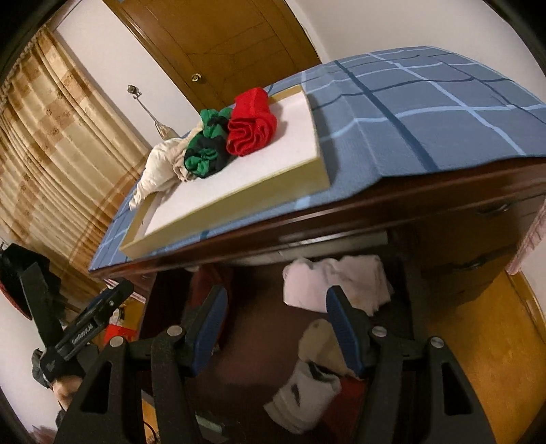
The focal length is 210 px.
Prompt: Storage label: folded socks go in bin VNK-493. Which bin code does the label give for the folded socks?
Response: The label says the folded socks go in bin VNK-493.

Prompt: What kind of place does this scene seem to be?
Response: It looks like a bedroom, with an open drawer full of cloth items beneath a bed.

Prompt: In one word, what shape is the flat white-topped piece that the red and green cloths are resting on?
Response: Rectangular

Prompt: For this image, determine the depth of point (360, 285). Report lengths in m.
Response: It's 0.227 meters away.

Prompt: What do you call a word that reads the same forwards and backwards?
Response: A word that reads the same both ways is called a palindrome.

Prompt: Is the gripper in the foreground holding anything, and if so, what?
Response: Nothing that I can see

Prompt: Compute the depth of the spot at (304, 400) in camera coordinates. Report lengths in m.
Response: I'd estimate 0.176 meters.

